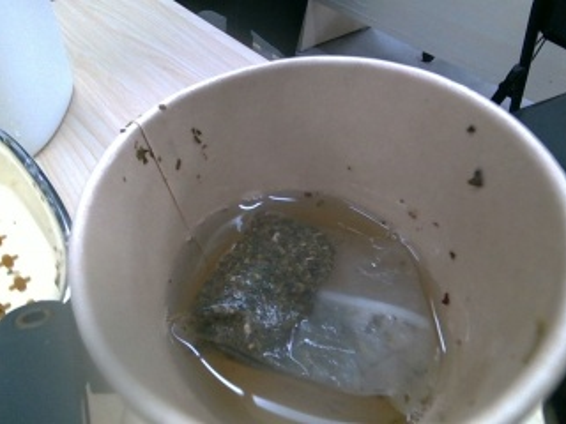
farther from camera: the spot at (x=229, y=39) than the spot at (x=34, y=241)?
Yes
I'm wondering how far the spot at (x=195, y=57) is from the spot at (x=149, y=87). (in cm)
8.2
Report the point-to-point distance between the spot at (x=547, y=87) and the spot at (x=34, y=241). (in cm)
147.3
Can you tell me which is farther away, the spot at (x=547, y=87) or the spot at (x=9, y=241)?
spot at (x=547, y=87)
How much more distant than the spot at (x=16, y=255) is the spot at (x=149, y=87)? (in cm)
26.7
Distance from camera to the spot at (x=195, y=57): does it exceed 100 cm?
No
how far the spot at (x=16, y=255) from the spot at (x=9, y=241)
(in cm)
0.8
